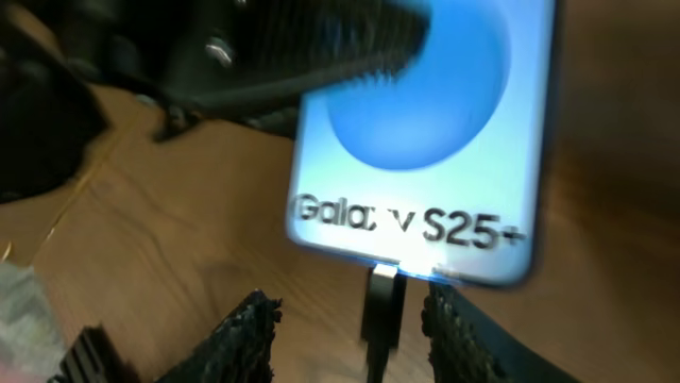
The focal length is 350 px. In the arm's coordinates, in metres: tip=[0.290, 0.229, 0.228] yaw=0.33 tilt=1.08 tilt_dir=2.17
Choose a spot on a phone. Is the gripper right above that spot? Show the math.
Phone: at (414, 196)
Going straight down, the gripper lands at: (361, 329)
Gap right in the image ≈ 0.026 m
Gap up in the image ≈ 0.028 m
Image right, in the arm's axes = (cos(yaw), sin(yaw)) = (cos(0.33), sin(0.33)) = (0.946, 0.324)
Image up, in the arm's axes = (-sin(yaw), cos(yaw)) = (-0.324, 0.946)
Move = gap right × image right + gap up × image up = 0.026 × (0.946, 0.324) + 0.028 × (-0.324, 0.946) = (0.016, 0.035) m
Goal = tip + move = (0.290, 0.229) + (0.016, 0.035) = (0.306, 0.264) m
Length of the move = √(0.016² + 0.035²) = 0.038 m
Lined up (within 0.02 m)? 0.038 ≥ 0.02, so no
